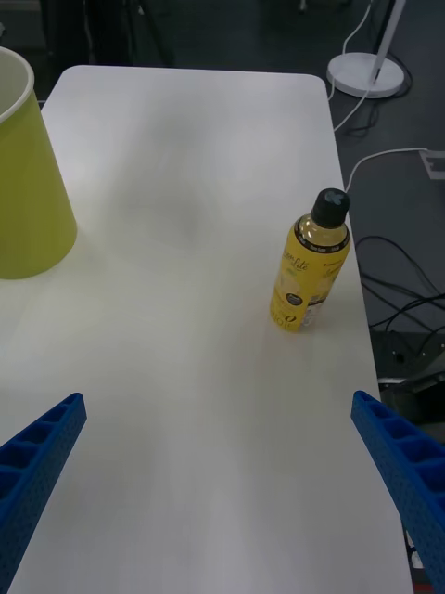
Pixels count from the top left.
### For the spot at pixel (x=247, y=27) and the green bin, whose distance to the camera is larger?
The farther one is the spot at pixel (x=247, y=27).

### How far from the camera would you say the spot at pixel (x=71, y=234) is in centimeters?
About 54.3 centimetres from the camera.

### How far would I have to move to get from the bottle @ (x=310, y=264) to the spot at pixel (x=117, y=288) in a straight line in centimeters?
Around 28.4 centimetres.

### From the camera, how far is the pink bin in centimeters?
I can't answer that: there isn't a pink bin in the photo.

